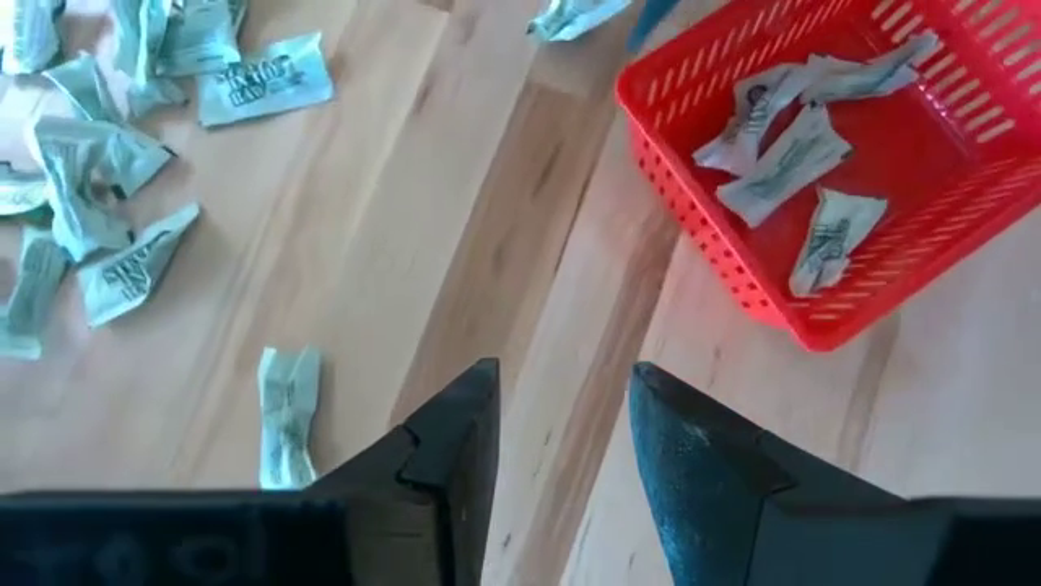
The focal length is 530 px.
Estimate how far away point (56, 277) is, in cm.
22.6
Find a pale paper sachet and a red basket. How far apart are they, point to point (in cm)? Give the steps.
Pale paper sachet: at (287, 371), depth ≈ 21.6 cm
Red basket: at (945, 139), depth ≈ 23.0 cm
Difference across the image ≈ 30.2 cm
Depth difference = 23.0 - 21.6 = 1.4 cm
Straight-line distance = sqrt(difference across the image^2 + depth difference^2) = sqrt(30.2^2 + 1.4^2) = 30.2 cm
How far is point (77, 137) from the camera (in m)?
0.218
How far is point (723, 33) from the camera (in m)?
0.189
